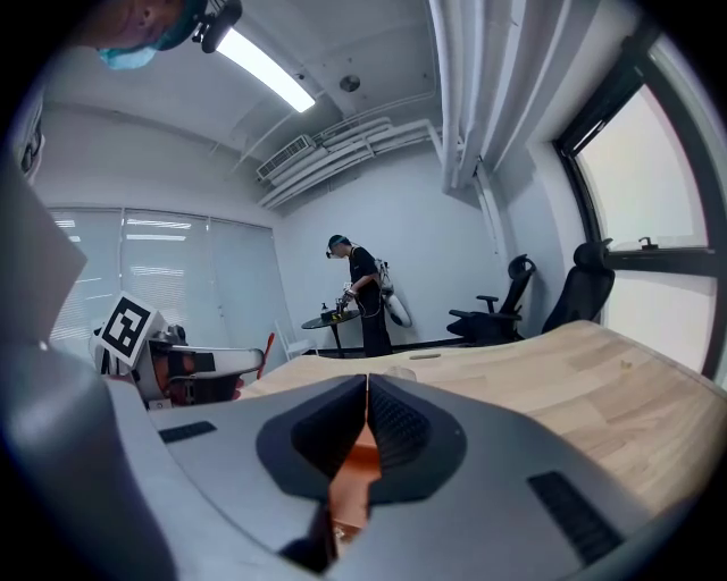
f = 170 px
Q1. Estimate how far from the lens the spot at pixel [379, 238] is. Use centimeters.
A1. 215.3

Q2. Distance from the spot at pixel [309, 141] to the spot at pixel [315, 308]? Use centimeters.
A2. 226.7

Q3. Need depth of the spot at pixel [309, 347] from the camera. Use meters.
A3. 2.078

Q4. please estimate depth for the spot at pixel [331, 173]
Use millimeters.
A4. 2059

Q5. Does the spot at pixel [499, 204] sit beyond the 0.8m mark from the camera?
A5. yes

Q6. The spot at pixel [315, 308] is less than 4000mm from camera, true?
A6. yes

